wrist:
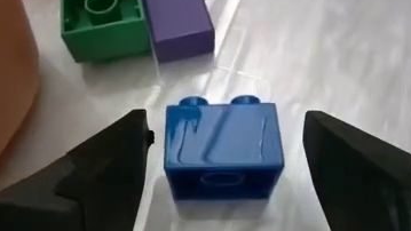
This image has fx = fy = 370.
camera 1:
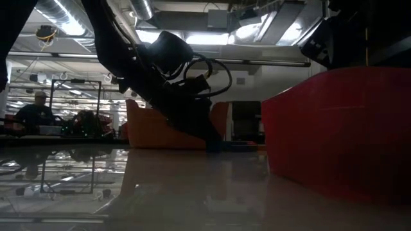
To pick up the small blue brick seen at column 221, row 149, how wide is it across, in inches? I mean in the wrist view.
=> 1.3
